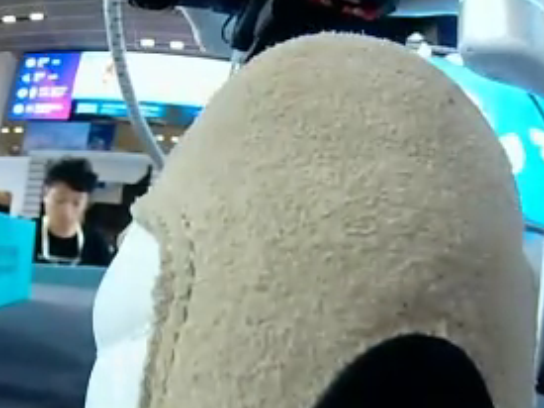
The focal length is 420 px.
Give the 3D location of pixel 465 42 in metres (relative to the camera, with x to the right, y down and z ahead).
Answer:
(0.225, -0.207, 0.441)

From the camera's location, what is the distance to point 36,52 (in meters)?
5.57

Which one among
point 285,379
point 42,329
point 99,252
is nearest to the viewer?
point 285,379

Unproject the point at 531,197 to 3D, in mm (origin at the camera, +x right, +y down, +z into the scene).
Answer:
(1112, -98, 1580)

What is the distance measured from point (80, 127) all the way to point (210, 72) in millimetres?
1967

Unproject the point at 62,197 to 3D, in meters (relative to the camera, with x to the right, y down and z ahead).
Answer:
(-0.773, -0.063, 1.433)

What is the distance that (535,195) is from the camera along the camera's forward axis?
1586mm

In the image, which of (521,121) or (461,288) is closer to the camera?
(461,288)

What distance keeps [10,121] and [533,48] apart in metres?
6.52

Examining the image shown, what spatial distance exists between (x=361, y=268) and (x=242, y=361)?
21mm

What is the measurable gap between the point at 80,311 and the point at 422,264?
0.62 meters

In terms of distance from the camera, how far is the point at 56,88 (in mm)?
5565

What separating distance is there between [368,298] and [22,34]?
7.18m

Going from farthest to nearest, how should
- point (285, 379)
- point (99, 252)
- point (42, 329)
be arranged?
point (99, 252) > point (42, 329) > point (285, 379)

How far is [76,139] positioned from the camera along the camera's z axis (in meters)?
5.44

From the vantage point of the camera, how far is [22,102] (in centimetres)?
543.6

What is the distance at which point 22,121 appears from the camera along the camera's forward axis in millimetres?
5358

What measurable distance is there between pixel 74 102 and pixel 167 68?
1.43 metres

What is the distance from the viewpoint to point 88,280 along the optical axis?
1029 mm

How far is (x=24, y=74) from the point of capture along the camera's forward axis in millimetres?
5502

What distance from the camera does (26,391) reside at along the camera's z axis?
0.22m

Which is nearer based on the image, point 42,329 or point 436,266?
point 436,266

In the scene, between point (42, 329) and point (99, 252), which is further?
point (99, 252)
